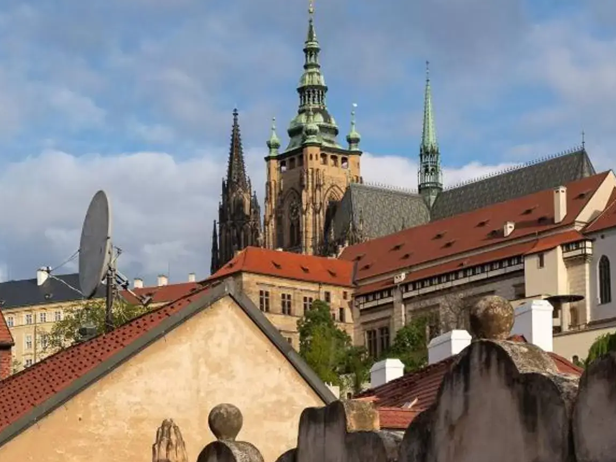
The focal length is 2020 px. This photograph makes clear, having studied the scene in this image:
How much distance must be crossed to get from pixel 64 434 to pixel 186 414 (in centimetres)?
133

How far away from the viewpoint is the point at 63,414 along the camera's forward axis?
2012 centimetres

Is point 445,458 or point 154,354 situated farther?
point 154,354

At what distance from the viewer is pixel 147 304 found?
2794 inches

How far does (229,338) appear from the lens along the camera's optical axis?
21078 millimetres

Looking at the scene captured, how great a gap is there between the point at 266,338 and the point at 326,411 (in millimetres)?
9365

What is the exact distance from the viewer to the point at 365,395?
108 feet

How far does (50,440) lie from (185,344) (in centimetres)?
175

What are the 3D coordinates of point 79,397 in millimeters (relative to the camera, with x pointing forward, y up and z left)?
(20202, -1677, 2293)

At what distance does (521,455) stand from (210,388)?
1142 centimetres

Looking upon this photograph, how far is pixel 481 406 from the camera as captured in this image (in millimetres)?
10035

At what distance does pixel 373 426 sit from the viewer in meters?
11.6

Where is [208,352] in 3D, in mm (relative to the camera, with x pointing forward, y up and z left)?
(20914, -1264, 1034)

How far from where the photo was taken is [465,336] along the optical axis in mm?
33741

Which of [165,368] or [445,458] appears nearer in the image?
[445,458]

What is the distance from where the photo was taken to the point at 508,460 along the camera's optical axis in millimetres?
9752

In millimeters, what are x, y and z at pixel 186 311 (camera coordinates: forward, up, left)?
(20791, -828, 1256)

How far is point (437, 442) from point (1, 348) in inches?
2121

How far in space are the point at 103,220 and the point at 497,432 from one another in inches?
591

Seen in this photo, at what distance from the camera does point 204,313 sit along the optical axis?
21.0m
